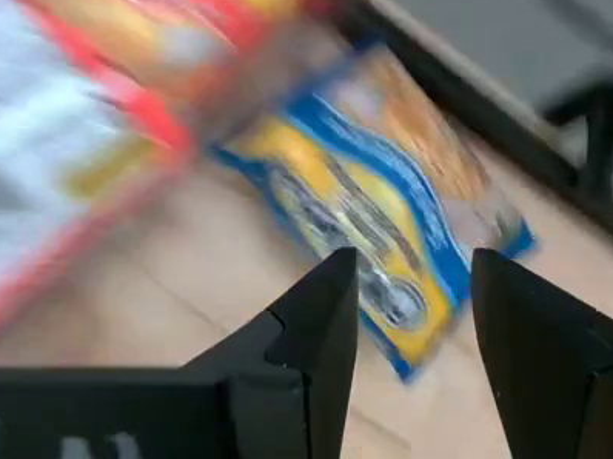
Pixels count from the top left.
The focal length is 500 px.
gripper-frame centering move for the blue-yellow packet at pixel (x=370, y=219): Left: 1.0 cm, then down: 3.4 cm.
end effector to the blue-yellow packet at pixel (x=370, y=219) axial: 10.1 cm.
